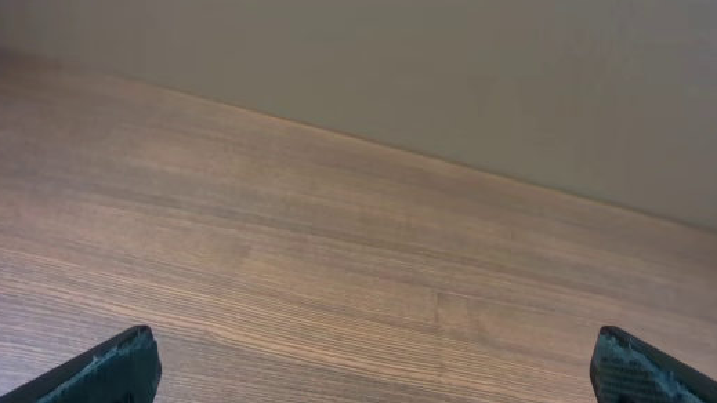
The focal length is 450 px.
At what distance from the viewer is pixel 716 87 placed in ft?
1.77

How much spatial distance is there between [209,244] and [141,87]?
33.4cm

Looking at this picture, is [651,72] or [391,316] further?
[651,72]

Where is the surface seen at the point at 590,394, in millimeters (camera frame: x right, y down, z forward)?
(175, 146, 332)

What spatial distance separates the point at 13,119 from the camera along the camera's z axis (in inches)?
18.20

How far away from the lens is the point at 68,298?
299 millimetres

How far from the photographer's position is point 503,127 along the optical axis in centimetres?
59.9

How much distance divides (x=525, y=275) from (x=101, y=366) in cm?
42.3

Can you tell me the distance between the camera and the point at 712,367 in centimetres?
38.9

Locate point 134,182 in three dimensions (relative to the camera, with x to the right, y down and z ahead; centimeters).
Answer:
(-20.6, -1.7, 42.1)

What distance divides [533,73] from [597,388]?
1.747 ft

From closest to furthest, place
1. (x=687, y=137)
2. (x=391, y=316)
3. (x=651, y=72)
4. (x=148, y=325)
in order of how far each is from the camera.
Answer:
(x=148, y=325) < (x=391, y=316) < (x=651, y=72) < (x=687, y=137)

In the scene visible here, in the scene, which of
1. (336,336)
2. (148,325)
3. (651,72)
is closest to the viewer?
(148,325)

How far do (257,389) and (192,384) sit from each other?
37 mm

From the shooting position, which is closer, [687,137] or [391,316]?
[391,316]

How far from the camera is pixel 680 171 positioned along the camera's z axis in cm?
60.9

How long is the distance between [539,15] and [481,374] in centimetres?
41.5

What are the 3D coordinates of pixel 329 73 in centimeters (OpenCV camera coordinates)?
(-3.7, -16.7, 58.3)

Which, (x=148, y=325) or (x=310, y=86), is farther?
(x=310, y=86)

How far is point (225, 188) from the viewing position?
0.45 m

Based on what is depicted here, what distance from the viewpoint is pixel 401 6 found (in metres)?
0.53

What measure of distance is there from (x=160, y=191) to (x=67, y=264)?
11.3cm

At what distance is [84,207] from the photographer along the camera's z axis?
1.233ft
